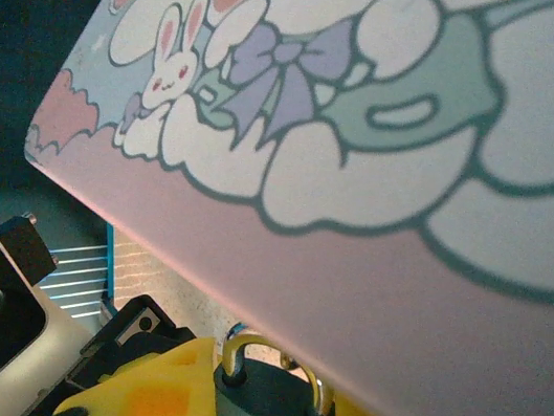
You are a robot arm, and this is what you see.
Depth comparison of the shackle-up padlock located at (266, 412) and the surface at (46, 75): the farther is the surface at (46, 75).
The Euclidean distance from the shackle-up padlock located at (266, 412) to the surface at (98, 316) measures six hundred seventy-seven millimetres.
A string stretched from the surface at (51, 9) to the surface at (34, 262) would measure five hundred fifty-eight millimetres.
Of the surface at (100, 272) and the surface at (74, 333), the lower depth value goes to the surface at (74, 333).
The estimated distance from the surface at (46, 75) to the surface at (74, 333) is five hundred thirty millimetres.
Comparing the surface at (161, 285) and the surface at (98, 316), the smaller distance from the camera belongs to the surface at (161, 285).
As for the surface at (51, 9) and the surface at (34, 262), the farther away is the surface at (51, 9).
